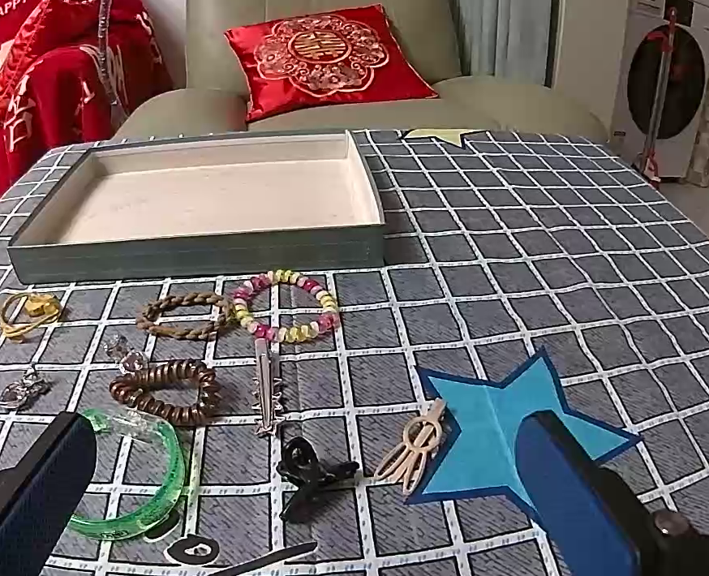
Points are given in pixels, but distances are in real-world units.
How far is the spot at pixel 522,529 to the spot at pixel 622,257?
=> ~277 millimeters
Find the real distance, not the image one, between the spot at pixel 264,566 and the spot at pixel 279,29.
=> Approximately 1181 millimeters.
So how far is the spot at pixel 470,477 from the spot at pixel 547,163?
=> Around 438 millimeters.
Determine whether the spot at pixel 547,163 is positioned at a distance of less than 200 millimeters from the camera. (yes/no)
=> No.
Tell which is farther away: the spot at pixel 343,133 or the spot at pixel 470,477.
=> I think the spot at pixel 343,133.
